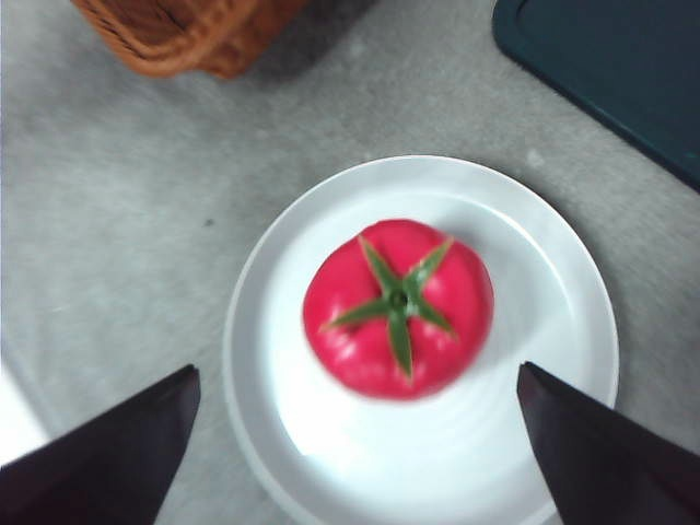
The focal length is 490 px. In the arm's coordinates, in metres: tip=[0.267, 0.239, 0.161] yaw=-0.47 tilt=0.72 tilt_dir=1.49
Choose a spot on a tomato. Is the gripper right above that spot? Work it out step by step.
Tomato: pixel (398, 307)
Where the gripper would land: (418, 388)
Gap right in the image ~ -0.005 m
Gap up in the image ~ 0.030 m
Image right, in the arm's axes = (cos(yaw), sin(yaw)) = (cos(-0.47), sin(-0.47)) = (0.892, -0.453)
Image up, in the arm's axes = (-sin(yaw), cos(yaw)) = (0.453, 0.892)
Move = gap right * image right + gap up * image up = -0.005 * (0.892, -0.453) + 0.030 * (0.453, 0.892) = (0.009, 0.029) m
Goal = tip + move = (0.267, 0.239) + (0.009, 0.029) = (0.276, 0.268) m
Length of the move = sqrt(0.009**2 + 0.029**2) = 0.030 m
Lined up (within 0.02 m)? 0.030 >= 0.02, so no
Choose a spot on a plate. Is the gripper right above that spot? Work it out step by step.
Plate: pixel (546, 273)
Where the gripper would land: (418, 388)
Gap right in the image ~ 0.053 m
Gap up in the image ~ 0.055 m
Image right, in the arm's axes = (cos(yaw), sin(yaw)) = (cos(-0.47), sin(-0.47)) = (0.892, -0.453)
Image up, in the arm's axes = (-sin(yaw), cos(yaw)) = (0.453, 0.892)
Move = gap right * image right + gap up * image up = 0.053 * (0.892, -0.453) + 0.055 * (0.453, 0.892) = (0.072, 0.025) m
Goal = tip + move = (0.267, 0.239) + (0.072, 0.025) = (0.339, 0.264) m
Length of the move = sqrt(0.072**2 + 0.025**2) = 0.076 m
Lined up (within 0.02 m)? 0.076 >= 0.02, so no
